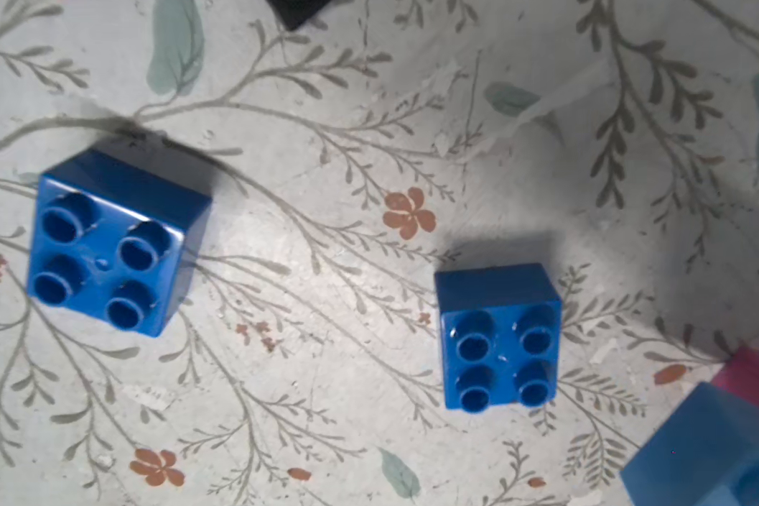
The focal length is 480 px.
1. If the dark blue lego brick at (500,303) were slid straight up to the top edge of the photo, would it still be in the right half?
yes
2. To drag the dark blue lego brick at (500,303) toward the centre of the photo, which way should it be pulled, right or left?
left
